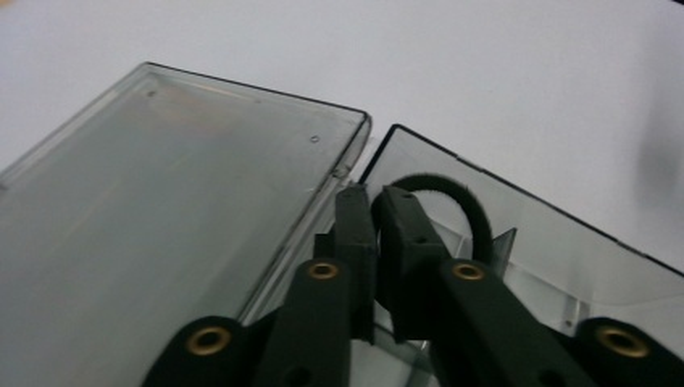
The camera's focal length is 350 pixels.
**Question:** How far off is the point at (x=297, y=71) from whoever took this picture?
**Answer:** 19.3 centimetres

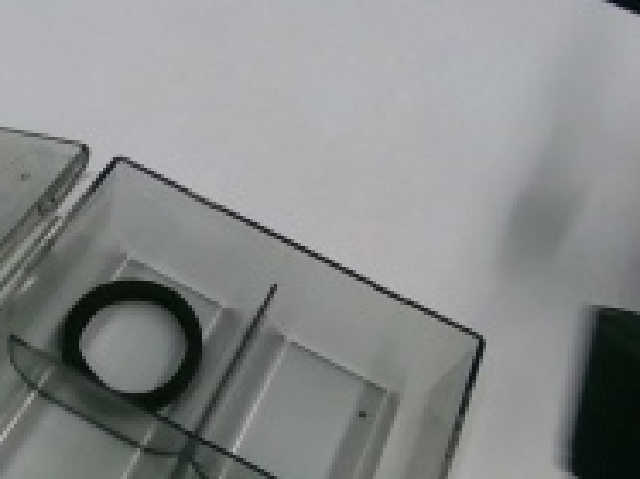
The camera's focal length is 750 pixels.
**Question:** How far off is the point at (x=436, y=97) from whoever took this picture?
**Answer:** 36.3 centimetres

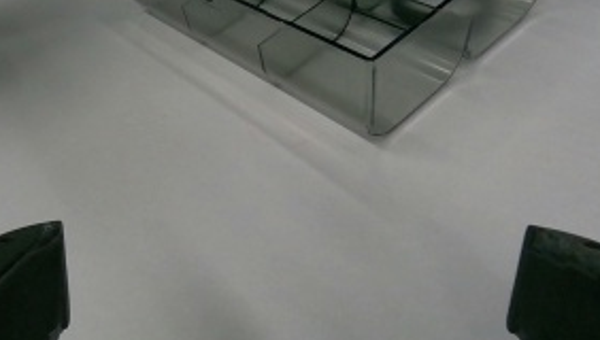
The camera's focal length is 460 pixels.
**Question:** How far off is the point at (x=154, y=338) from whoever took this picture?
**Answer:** 14.9 centimetres

